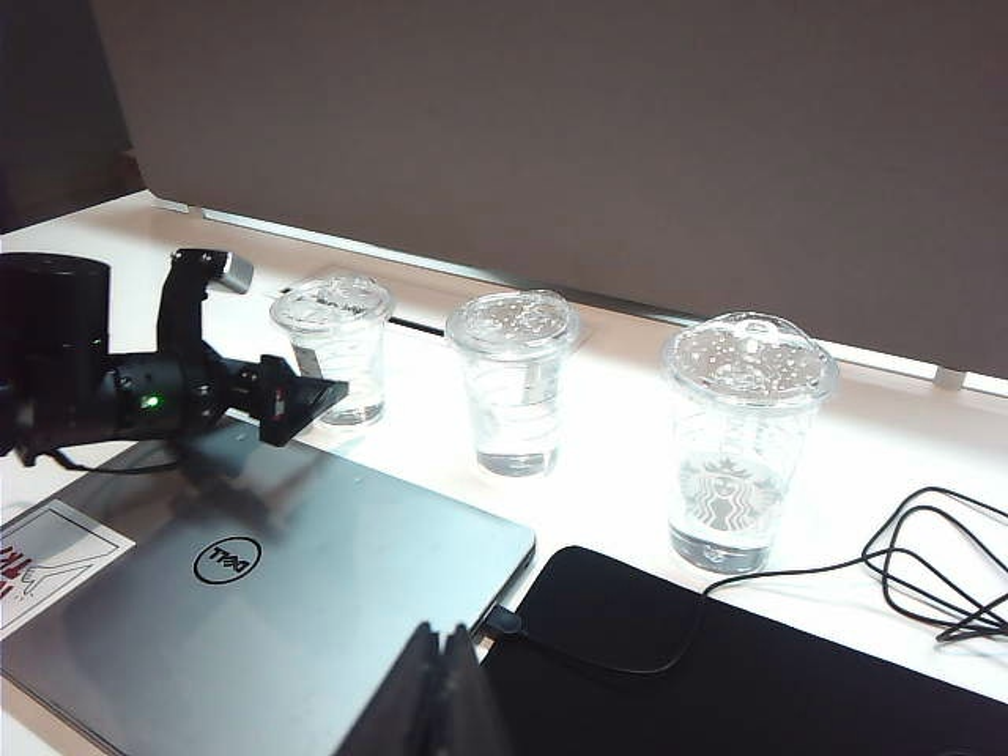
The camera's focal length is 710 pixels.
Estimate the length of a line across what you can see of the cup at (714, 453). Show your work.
True size ≈ 16.3 cm
Opposite edges: (676, 551), (770, 315)
Size in pixels = √((770 - 676)² + (551 - 315)²) = 254 px
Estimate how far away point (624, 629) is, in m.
0.42
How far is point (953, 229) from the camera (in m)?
0.58
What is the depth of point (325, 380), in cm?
53.0
